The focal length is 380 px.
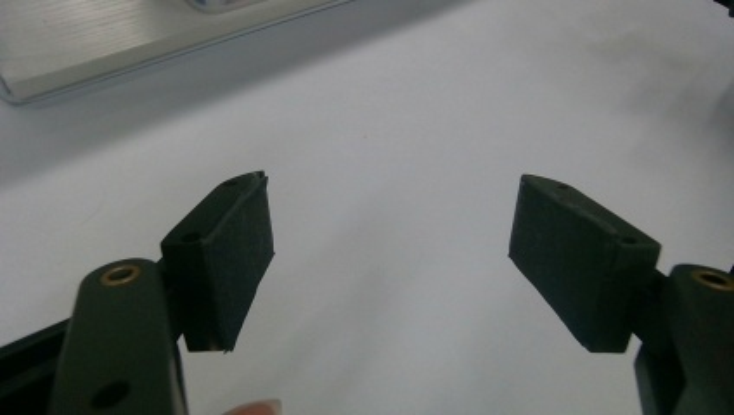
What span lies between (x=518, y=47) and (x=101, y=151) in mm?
301

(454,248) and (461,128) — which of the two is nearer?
(454,248)

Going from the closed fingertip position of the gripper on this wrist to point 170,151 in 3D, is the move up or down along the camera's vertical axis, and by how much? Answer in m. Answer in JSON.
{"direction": "up", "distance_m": 0.024}

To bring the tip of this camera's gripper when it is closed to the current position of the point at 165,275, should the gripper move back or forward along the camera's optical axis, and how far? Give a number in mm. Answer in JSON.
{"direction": "back", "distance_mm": 35}

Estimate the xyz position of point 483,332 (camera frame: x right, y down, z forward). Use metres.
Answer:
(0.054, 0.057, 0.172)

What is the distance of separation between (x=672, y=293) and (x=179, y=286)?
3.65 inches

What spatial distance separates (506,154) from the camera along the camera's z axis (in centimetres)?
23.8

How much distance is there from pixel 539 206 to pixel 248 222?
73 millimetres

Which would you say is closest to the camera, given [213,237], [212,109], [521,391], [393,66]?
[213,237]

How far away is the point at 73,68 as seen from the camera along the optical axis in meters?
0.193

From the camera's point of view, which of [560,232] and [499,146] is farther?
[499,146]

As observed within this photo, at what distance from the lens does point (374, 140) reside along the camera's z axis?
0.731 feet

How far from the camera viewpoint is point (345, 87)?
24.3 cm

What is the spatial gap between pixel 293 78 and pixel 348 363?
17.3cm

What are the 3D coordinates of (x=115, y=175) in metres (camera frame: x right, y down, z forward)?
(-0.121, -0.016, 0.179)

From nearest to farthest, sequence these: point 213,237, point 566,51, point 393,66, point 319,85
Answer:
point 213,237 → point 319,85 → point 393,66 → point 566,51

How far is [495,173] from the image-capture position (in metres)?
0.227

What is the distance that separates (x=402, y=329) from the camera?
166 mm

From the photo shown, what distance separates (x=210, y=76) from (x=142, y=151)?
65 millimetres

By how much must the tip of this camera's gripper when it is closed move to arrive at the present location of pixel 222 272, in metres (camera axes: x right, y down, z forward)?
(-0.034, 0.018, -0.032)

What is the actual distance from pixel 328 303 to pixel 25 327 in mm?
114

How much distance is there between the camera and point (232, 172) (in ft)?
0.633

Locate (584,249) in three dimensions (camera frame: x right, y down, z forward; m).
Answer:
(0.047, 0.009, 0.082)

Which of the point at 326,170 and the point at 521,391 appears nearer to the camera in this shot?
the point at 521,391

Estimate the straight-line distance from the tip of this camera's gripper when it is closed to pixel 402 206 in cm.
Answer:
9.5

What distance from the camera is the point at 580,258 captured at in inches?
3.24

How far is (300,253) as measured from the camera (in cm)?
17.6
